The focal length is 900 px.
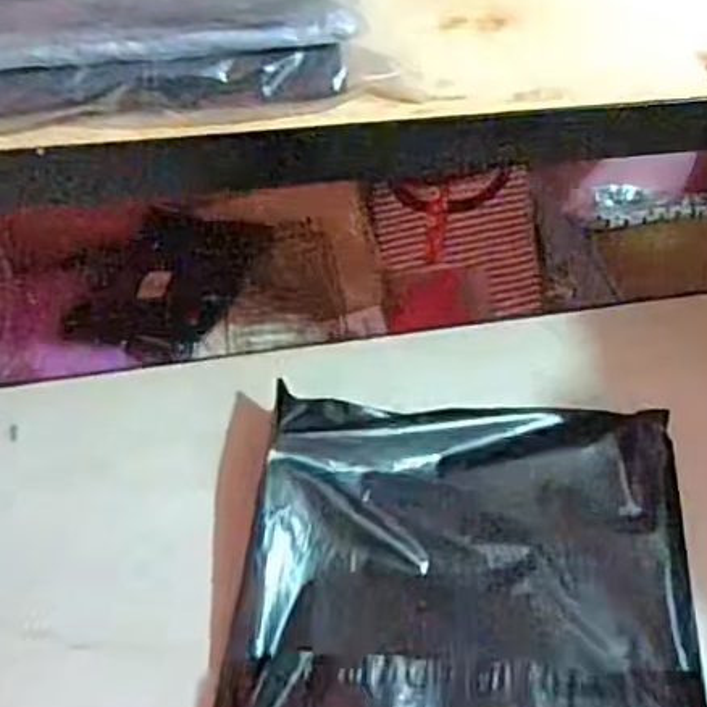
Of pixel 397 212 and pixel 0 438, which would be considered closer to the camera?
pixel 0 438

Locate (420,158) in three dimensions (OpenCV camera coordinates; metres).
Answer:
(0.085, -0.244, 1.095)

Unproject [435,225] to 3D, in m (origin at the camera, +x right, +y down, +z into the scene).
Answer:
(0.103, -0.161, 1.100)

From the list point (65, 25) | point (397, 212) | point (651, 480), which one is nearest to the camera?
point (65, 25)

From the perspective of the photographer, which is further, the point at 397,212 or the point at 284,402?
the point at 397,212

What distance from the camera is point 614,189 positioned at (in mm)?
1258

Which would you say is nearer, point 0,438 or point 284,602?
point 284,602

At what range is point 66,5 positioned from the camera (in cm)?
53.2

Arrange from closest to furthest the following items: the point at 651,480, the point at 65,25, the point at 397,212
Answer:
the point at 65,25 < the point at 651,480 < the point at 397,212

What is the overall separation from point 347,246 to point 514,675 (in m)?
0.661

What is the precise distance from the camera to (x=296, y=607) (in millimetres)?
571

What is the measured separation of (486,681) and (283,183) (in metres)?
0.714

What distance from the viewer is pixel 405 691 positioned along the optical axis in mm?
552

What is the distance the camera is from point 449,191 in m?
1.092

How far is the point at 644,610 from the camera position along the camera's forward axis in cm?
57.3

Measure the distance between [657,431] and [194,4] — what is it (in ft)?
1.370

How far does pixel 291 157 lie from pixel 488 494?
626mm

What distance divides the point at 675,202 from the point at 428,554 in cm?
86.2

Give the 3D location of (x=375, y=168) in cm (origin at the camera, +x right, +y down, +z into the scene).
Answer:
(2.9, -23.2, 110.3)

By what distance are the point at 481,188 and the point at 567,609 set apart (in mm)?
622

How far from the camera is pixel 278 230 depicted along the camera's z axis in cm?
112.4

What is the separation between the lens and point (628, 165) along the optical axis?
124.7 cm

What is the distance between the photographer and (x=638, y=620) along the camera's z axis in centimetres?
57.0
